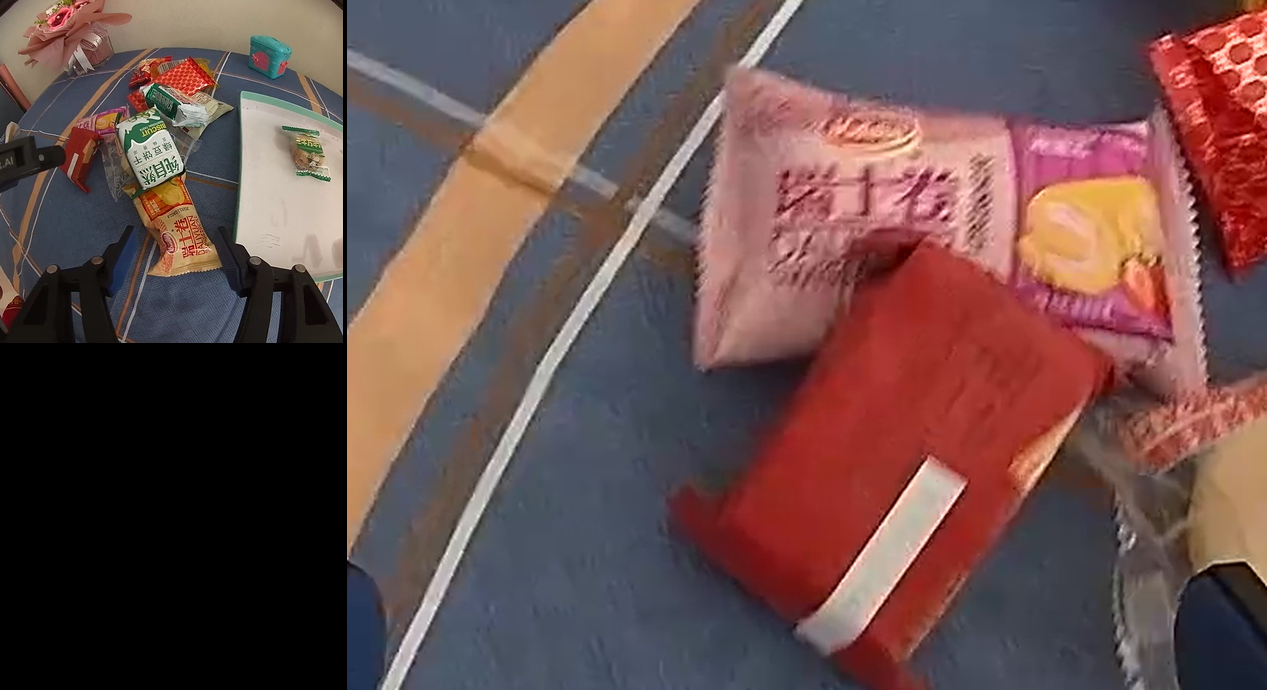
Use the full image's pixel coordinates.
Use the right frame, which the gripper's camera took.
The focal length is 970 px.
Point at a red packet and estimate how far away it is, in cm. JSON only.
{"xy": [906, 458], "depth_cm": 15.5}
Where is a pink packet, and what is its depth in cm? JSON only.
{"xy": [859, 206], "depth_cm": 17.7}
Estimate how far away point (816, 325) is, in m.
0.178
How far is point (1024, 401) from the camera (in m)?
0.155
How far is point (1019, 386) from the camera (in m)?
0.155
